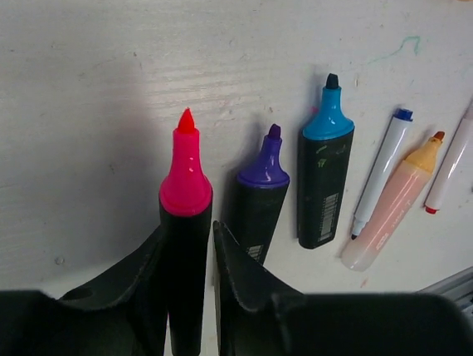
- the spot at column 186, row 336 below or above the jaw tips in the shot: Below
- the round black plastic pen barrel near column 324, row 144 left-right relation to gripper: Right
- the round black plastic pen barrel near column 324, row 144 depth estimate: 5.8in
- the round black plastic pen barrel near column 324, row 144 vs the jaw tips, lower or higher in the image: Higher
